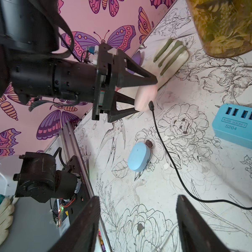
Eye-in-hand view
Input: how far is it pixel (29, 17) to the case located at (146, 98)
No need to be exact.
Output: 17 centimetres
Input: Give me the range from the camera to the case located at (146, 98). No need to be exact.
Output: 24 centimetres
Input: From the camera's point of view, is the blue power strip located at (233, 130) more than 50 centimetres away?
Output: no
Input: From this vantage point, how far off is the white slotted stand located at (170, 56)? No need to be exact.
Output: 39 centimetres
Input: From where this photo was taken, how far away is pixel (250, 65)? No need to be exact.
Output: 25 centimetres
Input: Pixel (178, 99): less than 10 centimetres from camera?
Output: no
